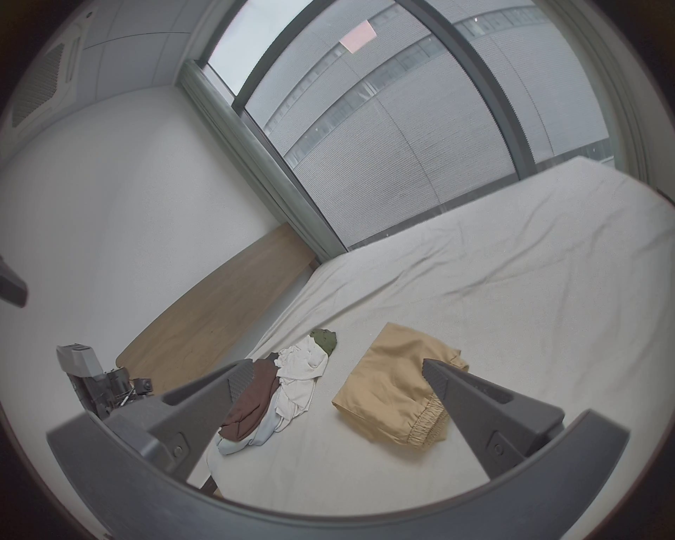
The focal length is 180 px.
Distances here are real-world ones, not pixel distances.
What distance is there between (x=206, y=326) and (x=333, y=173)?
1.274m

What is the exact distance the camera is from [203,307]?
871 mm

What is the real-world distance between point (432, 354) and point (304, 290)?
41.06 inches

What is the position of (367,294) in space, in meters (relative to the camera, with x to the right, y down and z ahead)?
(0.126, 0.096, 0.726)

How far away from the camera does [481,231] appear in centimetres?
57.0

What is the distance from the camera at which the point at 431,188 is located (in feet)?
3.252

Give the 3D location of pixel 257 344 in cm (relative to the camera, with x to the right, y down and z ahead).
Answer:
(-44.8, 41.6, 94.6)

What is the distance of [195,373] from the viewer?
2.362ft

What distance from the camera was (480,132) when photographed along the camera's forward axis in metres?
0.689

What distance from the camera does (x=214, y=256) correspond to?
1029mm

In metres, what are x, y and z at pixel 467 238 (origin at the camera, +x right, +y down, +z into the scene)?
(0.500, -0.125, 0.598)

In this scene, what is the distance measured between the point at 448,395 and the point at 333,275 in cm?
109.6

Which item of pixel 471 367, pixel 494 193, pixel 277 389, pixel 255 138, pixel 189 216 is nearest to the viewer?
pixel 471 367

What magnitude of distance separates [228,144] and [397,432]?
1871 mm

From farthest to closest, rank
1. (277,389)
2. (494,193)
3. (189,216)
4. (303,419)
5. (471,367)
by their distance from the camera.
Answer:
(189,216), (494,193), (277,389), (303,419), (471,367)

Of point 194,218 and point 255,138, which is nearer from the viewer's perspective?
point 194,218

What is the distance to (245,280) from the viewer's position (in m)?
1.090

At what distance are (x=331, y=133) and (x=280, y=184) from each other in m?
0.515

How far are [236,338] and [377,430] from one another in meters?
0.945

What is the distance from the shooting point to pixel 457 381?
58 mm

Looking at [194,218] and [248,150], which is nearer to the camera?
[194,218]

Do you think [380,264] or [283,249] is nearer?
[380,264]

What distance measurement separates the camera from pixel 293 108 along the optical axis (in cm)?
103.9
